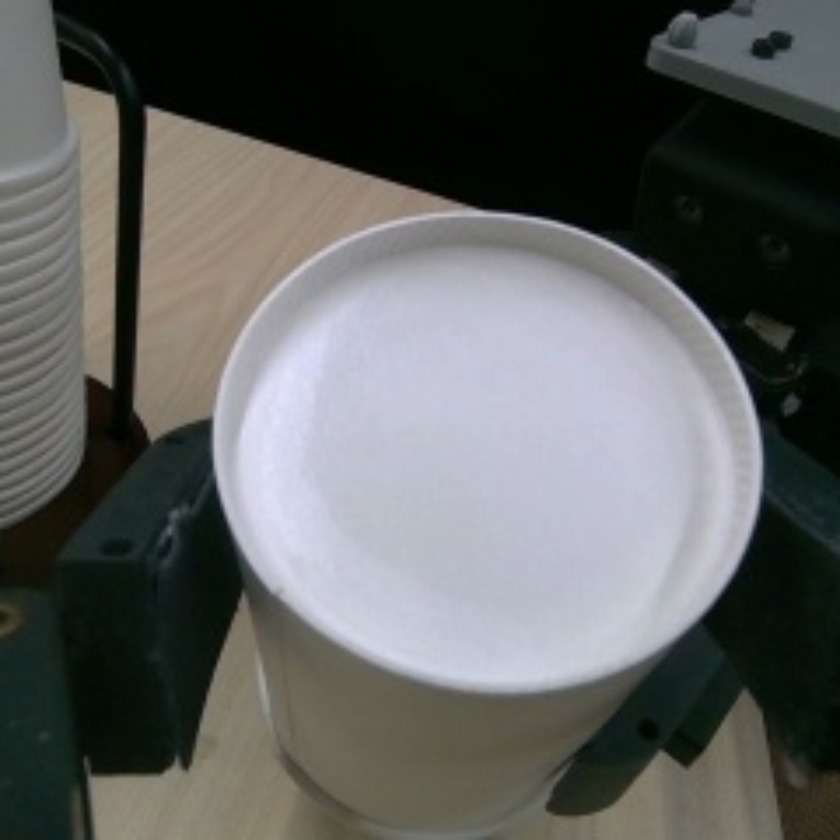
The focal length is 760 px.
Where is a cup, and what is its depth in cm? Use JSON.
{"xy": [488, 526], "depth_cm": 7.4}
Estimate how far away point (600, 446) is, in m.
0.078
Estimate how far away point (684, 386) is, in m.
0.080
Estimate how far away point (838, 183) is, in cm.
14.3
